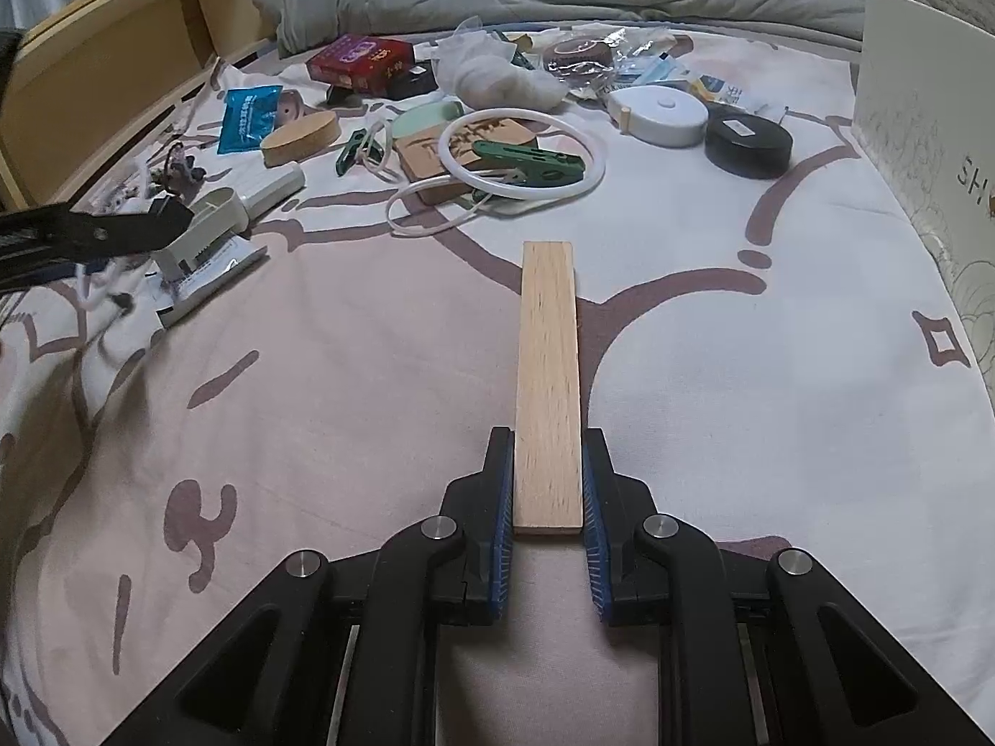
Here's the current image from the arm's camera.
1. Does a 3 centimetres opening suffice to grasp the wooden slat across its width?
Yes
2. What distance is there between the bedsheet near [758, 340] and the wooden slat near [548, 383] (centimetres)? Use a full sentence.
The Euclidean distance from the bedsheet to the wooden slat measures 6.9 centimetres.
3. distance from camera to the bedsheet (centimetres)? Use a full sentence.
Along the camera's viewing axis, the bedsheet is 12.9 centimetres out.
